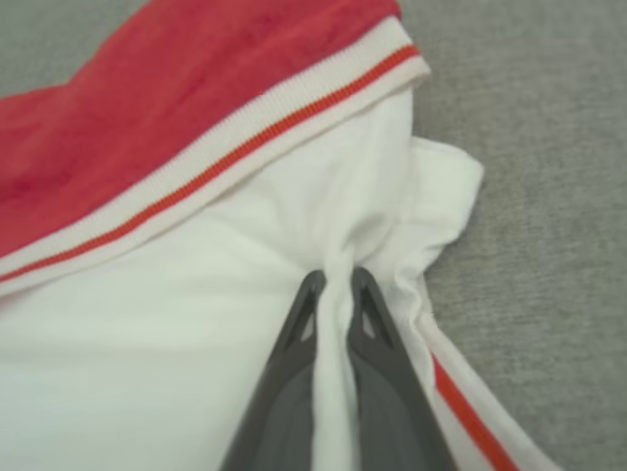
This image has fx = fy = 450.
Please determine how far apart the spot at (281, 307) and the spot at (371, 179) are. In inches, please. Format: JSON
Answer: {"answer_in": 1.3}
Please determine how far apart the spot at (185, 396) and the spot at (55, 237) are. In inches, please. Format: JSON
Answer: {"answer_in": 2.2}
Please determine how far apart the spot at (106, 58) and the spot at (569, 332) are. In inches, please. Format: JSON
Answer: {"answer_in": 5.2}
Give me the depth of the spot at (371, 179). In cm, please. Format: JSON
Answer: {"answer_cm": 9.7}
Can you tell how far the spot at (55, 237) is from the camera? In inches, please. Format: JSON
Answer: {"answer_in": 4.5}
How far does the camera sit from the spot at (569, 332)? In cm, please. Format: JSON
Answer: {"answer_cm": 8.8}
